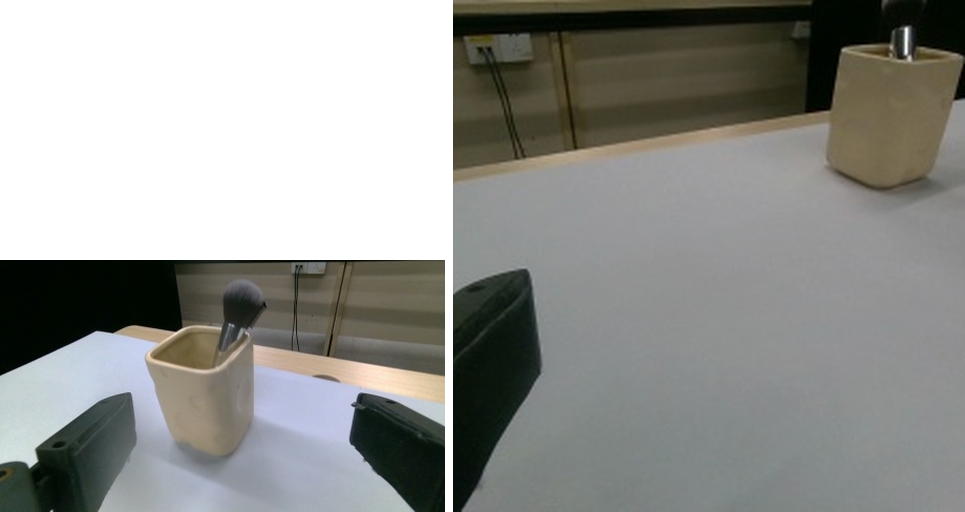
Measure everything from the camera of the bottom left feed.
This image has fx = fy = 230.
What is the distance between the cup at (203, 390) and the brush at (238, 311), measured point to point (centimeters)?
The vector from the cup at (203, 390) to the brush at (238, 311) has a length of 7.4 cm.
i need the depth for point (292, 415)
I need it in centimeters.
From where the picture was taken, point (292, 415) is about 27.3 cm away.
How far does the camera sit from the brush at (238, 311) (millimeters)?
The brush at (238, 311) lies at roughly 193 mm from the camera.
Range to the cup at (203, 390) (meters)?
Seen from the camera, the cup at (203, 390) lies at a depth of 0.180 m.
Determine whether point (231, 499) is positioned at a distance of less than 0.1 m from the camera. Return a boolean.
false
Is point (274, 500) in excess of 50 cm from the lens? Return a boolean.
false
